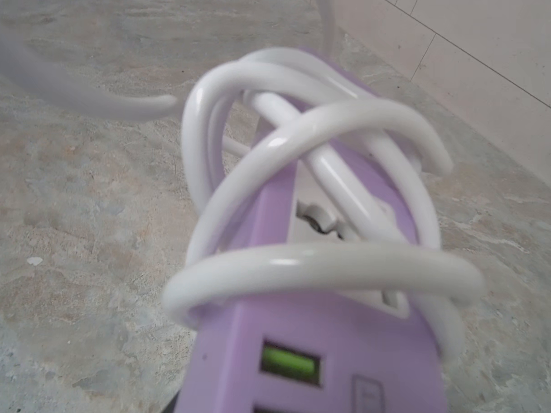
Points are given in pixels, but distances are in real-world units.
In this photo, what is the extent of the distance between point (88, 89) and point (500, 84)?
571 millimetres

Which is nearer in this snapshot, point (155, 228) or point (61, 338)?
point (61, 338)

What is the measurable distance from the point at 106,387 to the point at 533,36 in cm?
60.6

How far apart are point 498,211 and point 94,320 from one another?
44.7 cm

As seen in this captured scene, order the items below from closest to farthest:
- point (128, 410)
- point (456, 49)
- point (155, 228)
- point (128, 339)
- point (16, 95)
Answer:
point (128, 410) → point (128, 339) → point (155, 228) → point (16, 95) → point (456, 49)

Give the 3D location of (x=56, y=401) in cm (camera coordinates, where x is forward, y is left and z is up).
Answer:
(19.6, 13.1, -11.0)

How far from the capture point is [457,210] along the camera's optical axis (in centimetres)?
36.2

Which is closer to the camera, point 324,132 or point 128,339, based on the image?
point 324,132

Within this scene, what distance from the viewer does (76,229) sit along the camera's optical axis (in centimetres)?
26.7

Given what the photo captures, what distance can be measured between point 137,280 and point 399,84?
1.651 feet

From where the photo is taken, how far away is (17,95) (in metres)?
0.351

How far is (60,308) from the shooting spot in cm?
22.8

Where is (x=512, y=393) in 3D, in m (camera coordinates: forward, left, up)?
(0.238, -0.199, -0.145)

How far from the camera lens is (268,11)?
63.2 cm

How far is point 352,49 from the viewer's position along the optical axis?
1.907ft

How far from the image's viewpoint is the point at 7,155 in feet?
0.986

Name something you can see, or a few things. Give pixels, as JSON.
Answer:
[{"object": "white cord", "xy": [301, 265]}, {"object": "lilac power strip", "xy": [301, 342]}]

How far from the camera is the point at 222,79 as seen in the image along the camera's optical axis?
7.3cm
